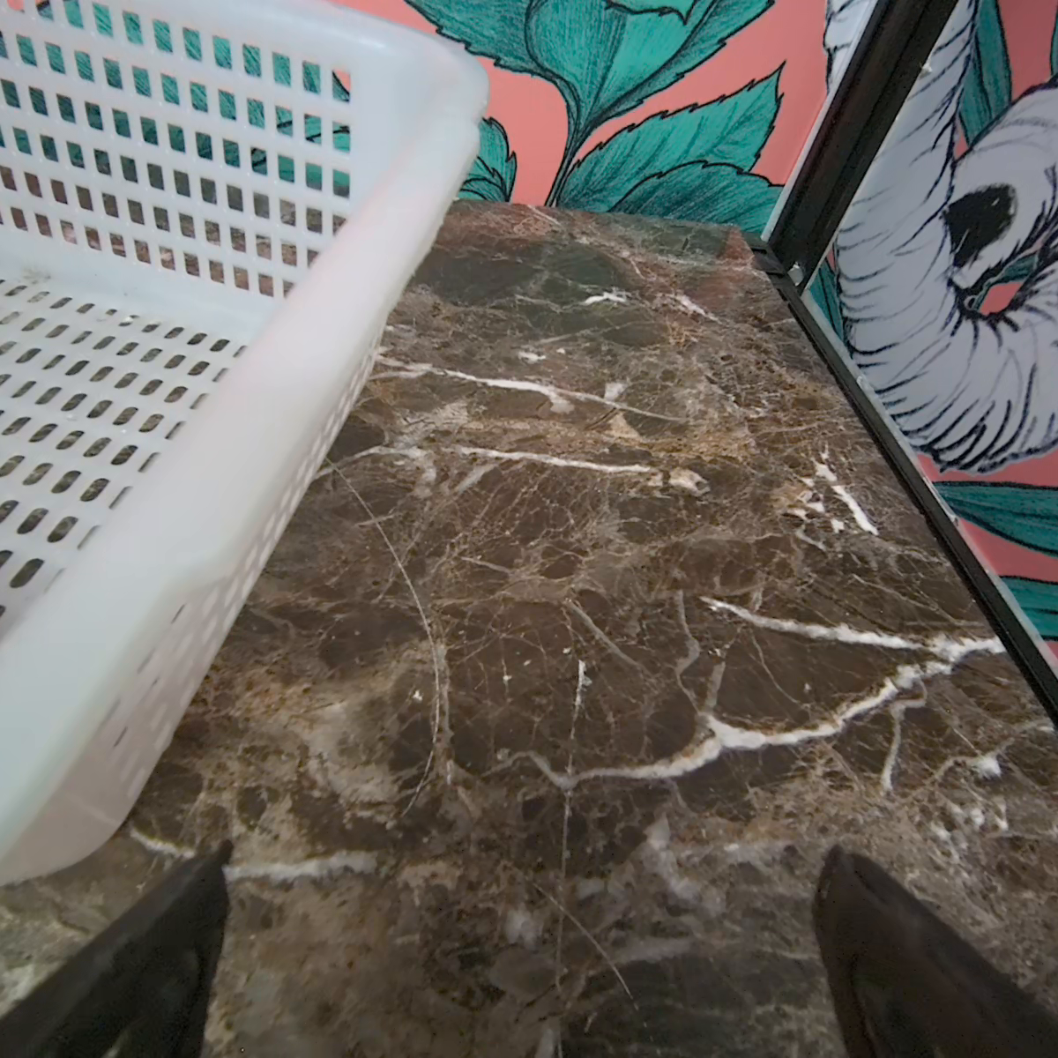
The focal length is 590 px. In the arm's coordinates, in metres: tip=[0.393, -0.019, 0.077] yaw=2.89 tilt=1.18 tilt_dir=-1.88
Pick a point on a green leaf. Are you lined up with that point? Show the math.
Green leaf: pixel (719, 130)
Going straight down, the gripper lands at: (484, 953)
Gap right in the image ≈ 0.126 m
Gap up in the image ≈ 0.410 m
Image right, in the arm's axes = (cos(yaw), sin(yaw)) = (cos(2.89), sin(2.89)) = (-0.969, 0.249)
Image up, in the arm's axes = (-sin(yaw), cos(yaw)) = (-0.249, -0.969)
Move = gap right × image right + gap up × image up = 0.126 × (-0.969, 0.249) + 0.410 × (-0.249, -0.969) = (-0.224, -0.366) m
Goal = tip + move = (0.393, -0.019) + (-0.224, -0.366) = (0.169, -0.385) m
Distance to move = √((-0.224)² + (-0.366)²) = 0.429 m
Lined up (within 0.02 m)? 0.429 ≥ 0.02, so no
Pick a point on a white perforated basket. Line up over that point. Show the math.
White perforated basket: pixel (26, 339)
Going straight down, the gripper lands at: (484, 953)
Gap right in the image ≈ -0.189 m
Gap up in the image ≈ 0.183 m
Image right, in the arm's axes = (cos(yaw), sin(yaw)) = (cos(2.89), sin(2.89)) = (-0.969, 0.249)
Image up, in the arm's axes = (-sin(yaw), cos(yaw)) = (-0.249, -0.969)
Move = gap right × image right + gap up × image up = -0.189 × (-0.969, 0.249) + 0.183 × (-0.249, -0.969) = (0.138, -0.224) m
Goal = tip + move = (0.393, -0.019) + (0.138, -0.224) = (0.531, -0.243) m
Distance to move = √(0.138² + (-0.224)²) = 0.263 m
Lined up before the move (within 0.02 m)? 0.263 ≥ 0.02, so no
